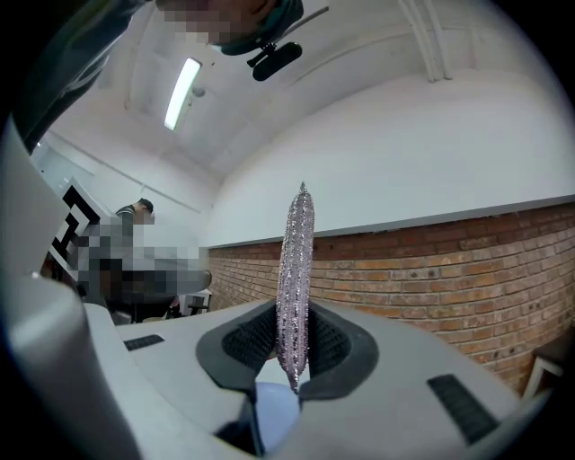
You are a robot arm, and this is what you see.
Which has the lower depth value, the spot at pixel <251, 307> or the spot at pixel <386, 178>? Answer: The spot at pixel <251, 307>
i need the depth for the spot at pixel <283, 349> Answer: 67 mm
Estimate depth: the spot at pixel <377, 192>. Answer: 643 mm
